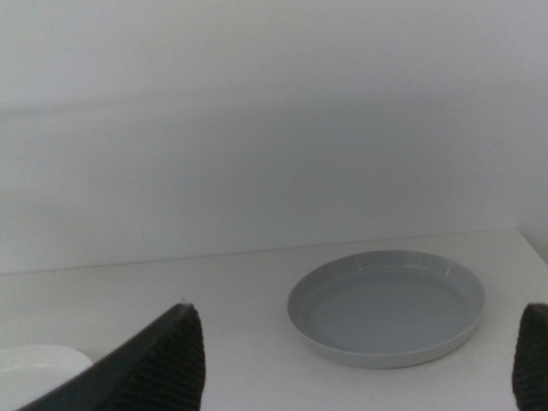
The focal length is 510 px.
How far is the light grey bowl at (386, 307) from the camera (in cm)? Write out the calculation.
Real span ≈ 18.1 cm
Edges: (289, 315), (483, 303)
Span in the image = √((483 - 289)² + (315 - 303)²) = 194 px
Depth = focal length · real span / span in the image = 510 · 18.1 / 194 = 47.6 cm
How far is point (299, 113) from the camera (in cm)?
59.7
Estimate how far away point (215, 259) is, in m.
0.66
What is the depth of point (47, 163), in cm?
62.2
